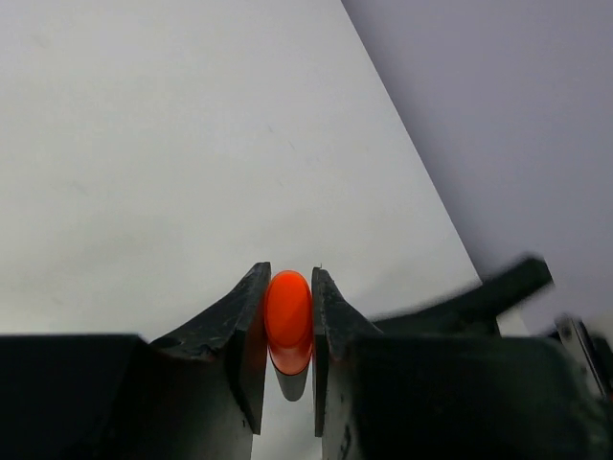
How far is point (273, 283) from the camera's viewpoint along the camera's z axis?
0.121 metres

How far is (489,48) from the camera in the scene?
0.592 metres

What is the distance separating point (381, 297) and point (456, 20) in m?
0.470

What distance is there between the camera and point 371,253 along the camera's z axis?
0.562 meters

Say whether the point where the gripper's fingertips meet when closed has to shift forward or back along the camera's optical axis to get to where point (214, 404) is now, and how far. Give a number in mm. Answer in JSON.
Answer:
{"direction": "back", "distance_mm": 99}

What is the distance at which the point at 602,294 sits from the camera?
586 mm

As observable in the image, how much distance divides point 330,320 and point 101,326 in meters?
0.338

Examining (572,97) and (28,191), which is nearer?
(28,191)

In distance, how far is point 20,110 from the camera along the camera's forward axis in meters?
0.374

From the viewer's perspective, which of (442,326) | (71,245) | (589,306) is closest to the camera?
(442,326)

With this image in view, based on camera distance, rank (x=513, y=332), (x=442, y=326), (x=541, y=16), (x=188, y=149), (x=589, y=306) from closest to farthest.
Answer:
1. (x=442, y=326)
2. (x=188, y=149)
3. (x=541, y=16)
4. (x=589, y=306)
5. (x=513, y=332)

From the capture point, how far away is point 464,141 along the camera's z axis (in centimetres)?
67.0

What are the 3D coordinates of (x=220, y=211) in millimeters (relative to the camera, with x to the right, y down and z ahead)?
(-104, -27, 456)

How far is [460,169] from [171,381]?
733 mm

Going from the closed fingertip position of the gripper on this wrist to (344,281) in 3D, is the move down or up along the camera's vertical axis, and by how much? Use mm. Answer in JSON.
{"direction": "down", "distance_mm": 49}

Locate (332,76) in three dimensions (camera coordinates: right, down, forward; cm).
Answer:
(4.5, -26.9, 64.3)

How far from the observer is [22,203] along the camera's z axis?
35.1 centimetres

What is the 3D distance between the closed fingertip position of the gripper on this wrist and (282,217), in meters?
0.353

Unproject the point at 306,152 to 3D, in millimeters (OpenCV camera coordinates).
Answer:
(-1, -119, 557)

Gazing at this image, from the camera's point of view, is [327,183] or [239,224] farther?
[327,183]

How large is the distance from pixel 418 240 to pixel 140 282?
43.3cm

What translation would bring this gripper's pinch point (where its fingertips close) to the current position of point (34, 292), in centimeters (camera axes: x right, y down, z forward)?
(-23.9, 3.7, 18.5)

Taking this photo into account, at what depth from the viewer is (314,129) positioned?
1.906 ft

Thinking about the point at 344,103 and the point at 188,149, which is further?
the point at 344,103

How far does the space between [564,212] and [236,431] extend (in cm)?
67.8

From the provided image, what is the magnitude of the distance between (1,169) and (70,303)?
143mm

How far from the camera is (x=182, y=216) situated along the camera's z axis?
1.407ft
